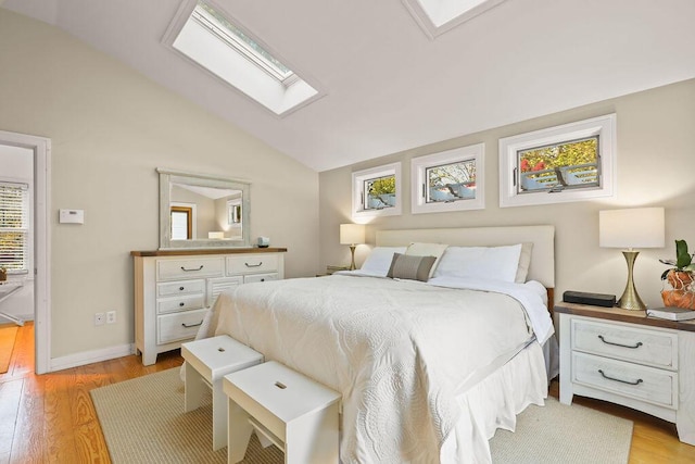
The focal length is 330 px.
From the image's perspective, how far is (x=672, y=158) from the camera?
86.5 inches

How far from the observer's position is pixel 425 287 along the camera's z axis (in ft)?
8.02

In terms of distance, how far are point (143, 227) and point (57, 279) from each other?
81 centimetres

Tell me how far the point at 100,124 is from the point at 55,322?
1.81 m

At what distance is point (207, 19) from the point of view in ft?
9.59

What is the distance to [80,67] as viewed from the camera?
300cm

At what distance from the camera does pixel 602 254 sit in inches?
97.0

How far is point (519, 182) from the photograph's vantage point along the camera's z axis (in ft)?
9.78

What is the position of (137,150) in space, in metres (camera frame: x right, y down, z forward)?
(-2.10, -0.81, 3.29)

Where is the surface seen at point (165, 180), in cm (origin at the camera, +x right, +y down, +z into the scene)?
(-190, -53, 345)

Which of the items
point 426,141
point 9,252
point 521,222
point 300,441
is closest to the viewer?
point 300,441

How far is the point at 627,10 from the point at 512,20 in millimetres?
582

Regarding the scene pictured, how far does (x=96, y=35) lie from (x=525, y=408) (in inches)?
176

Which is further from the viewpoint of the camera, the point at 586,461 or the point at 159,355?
the point at 159,355

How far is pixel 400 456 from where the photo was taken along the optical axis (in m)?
1.31

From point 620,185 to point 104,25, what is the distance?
4.31m

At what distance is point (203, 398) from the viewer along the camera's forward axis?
85.7 inches

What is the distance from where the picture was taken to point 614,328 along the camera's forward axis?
2.02 metres

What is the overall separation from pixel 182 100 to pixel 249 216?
146 cm

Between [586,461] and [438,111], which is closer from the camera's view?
[586,461]

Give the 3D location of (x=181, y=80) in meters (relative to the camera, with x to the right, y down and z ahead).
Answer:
(-1.68, -1.54, 3.35)

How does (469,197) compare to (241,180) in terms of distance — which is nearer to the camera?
(469,197)

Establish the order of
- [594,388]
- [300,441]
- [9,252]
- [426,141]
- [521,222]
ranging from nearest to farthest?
[300,441]
[594,388]
[521,222]
[426,141]
[9,252]
